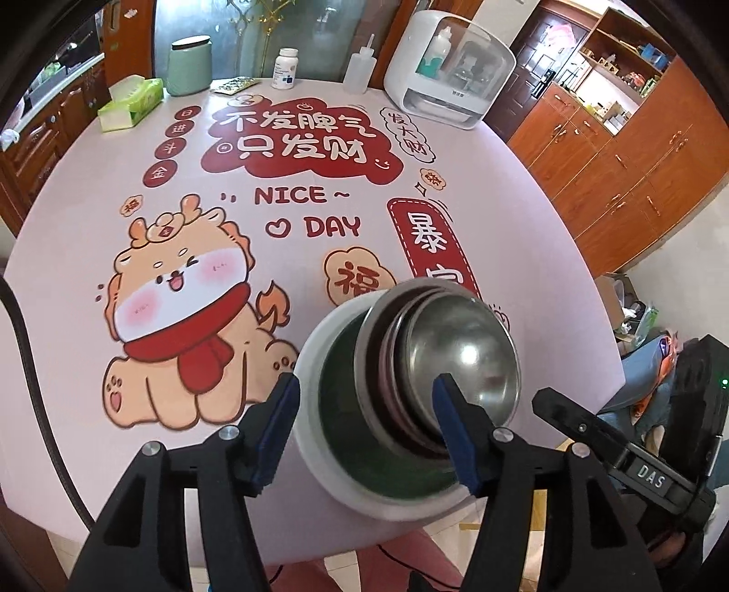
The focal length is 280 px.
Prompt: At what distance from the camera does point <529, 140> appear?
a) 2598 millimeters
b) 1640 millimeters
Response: b) 1640 millimeters

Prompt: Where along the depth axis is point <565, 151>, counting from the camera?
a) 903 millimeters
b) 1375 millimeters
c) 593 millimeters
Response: b) 1375 millimeters

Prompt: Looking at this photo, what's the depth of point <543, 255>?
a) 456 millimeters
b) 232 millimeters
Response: a) 456 millimeters

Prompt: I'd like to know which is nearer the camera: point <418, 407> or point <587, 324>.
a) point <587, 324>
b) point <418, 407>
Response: b) point <418, 407>

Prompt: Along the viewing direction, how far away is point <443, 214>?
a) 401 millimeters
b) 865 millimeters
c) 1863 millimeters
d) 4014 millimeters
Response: a) 401 millimeters

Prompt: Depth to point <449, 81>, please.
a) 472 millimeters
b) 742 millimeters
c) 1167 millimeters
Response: a) 472 millimeters

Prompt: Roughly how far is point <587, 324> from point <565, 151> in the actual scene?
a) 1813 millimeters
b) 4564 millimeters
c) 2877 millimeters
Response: a) 1813 millimeters

